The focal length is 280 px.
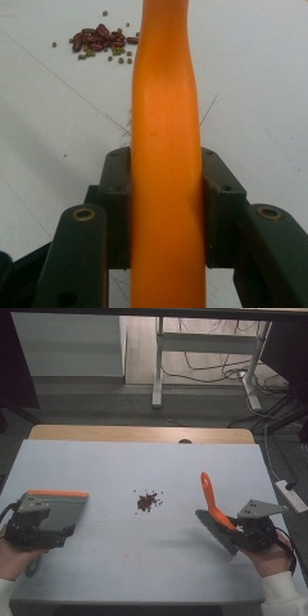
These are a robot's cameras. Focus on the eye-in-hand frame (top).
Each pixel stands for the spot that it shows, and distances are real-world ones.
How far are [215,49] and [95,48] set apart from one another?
0.399ft

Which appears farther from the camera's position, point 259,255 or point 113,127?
point 113,127

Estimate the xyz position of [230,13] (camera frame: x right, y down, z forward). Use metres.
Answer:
(0.088, -0.163, 0.329)

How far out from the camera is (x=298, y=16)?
1.099 feet

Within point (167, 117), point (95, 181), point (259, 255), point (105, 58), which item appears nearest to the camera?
point (259, 255)

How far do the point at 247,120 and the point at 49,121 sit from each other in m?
0.166

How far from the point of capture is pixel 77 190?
7.69 inches

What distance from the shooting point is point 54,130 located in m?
0.221

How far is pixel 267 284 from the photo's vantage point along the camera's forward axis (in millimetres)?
58

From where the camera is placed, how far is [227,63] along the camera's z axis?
28.0 centimetres

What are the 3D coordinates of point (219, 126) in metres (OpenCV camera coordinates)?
(0.054, -0.023, 0.237)

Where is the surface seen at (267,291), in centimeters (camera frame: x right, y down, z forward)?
(2.5, 3.1, 6.4)

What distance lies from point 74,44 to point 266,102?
0.191 meters

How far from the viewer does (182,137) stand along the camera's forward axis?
0.291 feet

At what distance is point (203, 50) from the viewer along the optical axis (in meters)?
0.288

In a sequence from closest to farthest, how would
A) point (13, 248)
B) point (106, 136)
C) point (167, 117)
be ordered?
point (167, 117), point (13, 248), point (106, 136)

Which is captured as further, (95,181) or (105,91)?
(105,91)

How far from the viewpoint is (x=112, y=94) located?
0.810ft

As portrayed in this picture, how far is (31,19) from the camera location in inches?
11.70

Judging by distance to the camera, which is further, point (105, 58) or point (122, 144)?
point (105, 58)

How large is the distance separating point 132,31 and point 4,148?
180 mm

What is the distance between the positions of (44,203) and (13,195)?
0.023 metres

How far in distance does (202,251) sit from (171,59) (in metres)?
0.062
